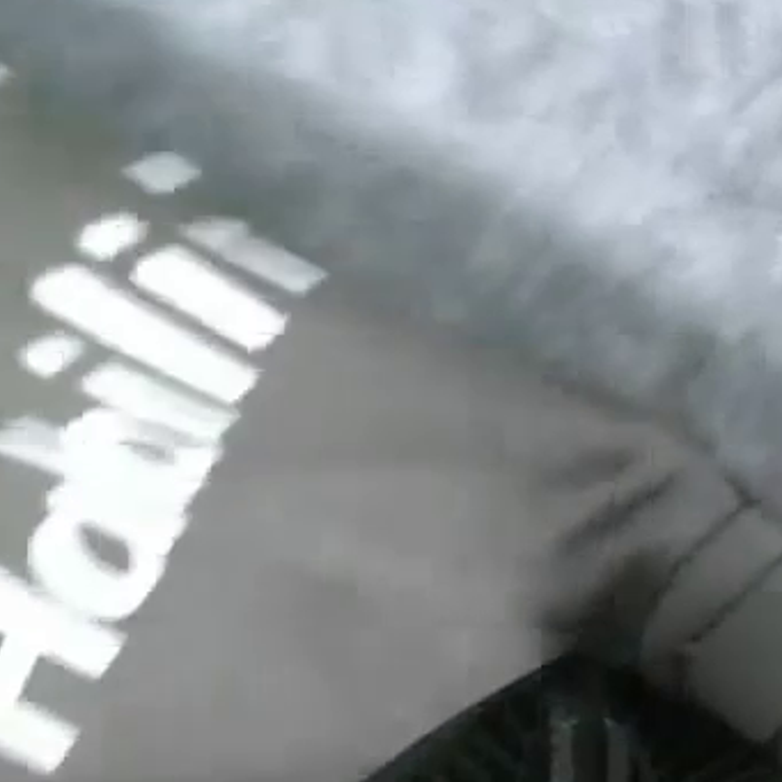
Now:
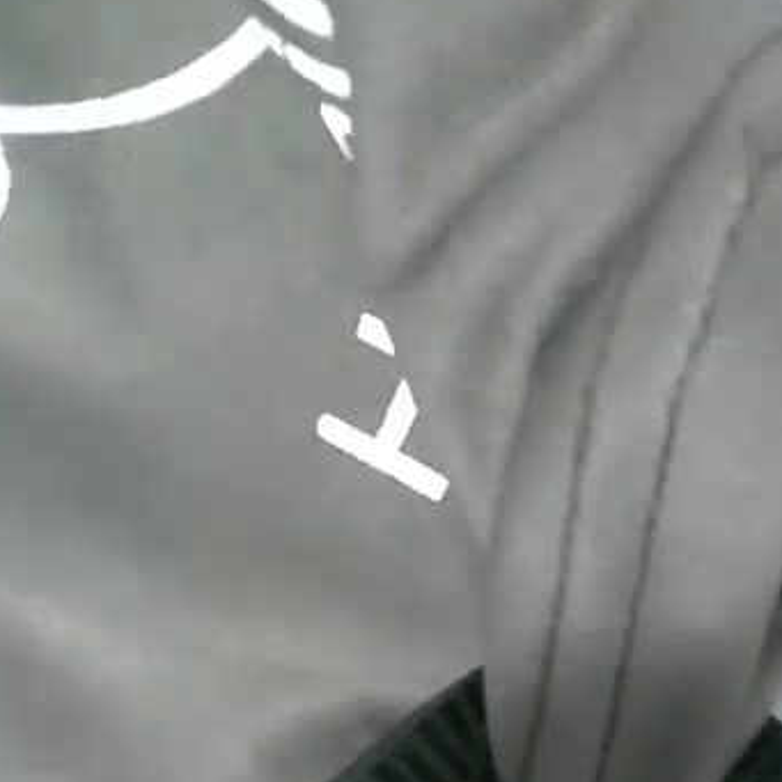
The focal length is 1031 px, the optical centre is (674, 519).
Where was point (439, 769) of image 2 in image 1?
on the gripper
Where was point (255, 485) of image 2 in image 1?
out of view
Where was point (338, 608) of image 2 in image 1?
out of view
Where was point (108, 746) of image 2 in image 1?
out of view
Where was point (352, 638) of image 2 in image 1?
out of view
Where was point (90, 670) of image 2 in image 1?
out of view
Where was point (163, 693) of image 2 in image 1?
out of view
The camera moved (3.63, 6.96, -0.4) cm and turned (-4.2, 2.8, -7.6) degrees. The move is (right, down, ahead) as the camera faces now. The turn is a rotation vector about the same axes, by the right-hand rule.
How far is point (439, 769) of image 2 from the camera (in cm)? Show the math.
Match in image 1: it moves with the camera, so can't triangulate
Depth by eye: about 10.6 cm
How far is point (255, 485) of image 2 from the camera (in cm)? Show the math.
Match in image 1: out of view, so can't triangulate
Depth by eye: about 14.8 cm
